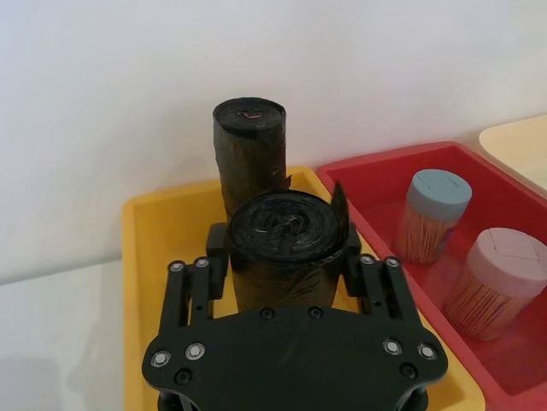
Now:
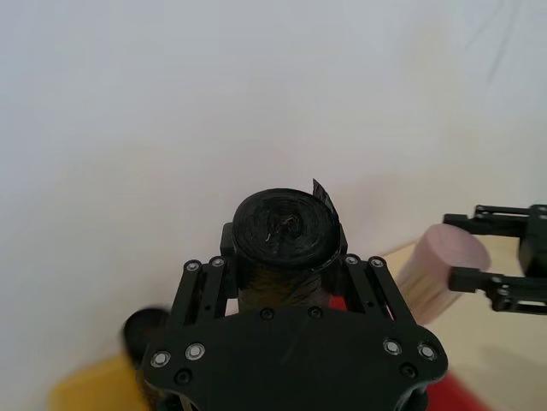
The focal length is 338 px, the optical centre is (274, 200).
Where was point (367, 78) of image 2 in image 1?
out of view
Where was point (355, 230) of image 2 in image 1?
[471, 82]
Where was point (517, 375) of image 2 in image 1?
out of view
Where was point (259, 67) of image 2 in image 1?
out of view
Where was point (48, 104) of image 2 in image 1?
out of view
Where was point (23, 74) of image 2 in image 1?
out of view
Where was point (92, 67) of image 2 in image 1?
out of view
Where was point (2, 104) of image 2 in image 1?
out of view
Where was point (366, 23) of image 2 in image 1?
out of view
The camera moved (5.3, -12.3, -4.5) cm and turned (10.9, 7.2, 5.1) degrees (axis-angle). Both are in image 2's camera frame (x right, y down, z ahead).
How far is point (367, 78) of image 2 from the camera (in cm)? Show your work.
Match in image 1: out of view, so can't triangulate
Depth by eye ~ 36.3 cm
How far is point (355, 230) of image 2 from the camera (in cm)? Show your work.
Match in image 1: (471, 82)
Lens distortion: small
Without the rotation = (471, 82) rotated by (-10.9, -7.2, -5.1) degrees = (403, 142)
Shift in y = 142 - 230 = -88 px
Pixels from centre = 142 - 200 = -58 px
Depth = (focal length * move down - pixels from centre * move ahead) / shift = (338 * (-12.3) - (-58) * (-4.5)) / (-88) = (-4157.4 - 261) / (-88) = -4418.4 / (-88) = 50.2 cm
